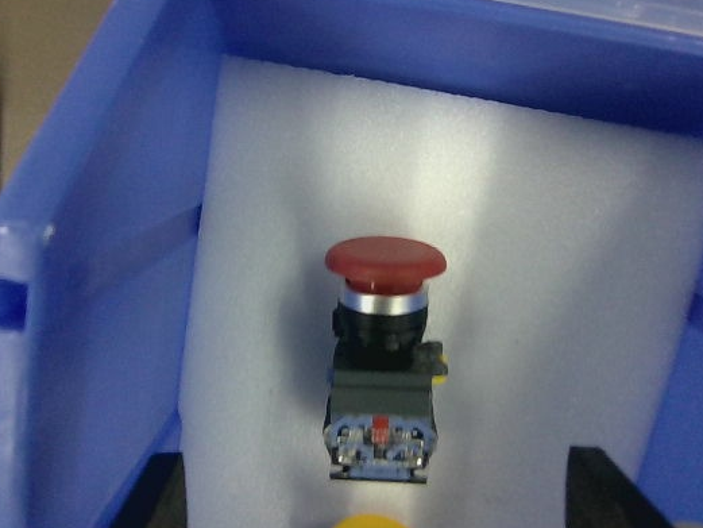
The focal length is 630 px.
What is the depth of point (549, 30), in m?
0.17
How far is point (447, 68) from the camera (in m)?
0.20
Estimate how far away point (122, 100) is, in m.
0.14
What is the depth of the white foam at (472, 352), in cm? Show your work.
Real size: about 17.2 cm
Opposite edges: (191, 307), (663, 383)
Size in pixels = sqrt((663 - 191)^2 + (383 - 307)^2) = 478 px
Depth = focal length * real size / size in pixels = 630 * 17.2 / 478 = 22.7 cm
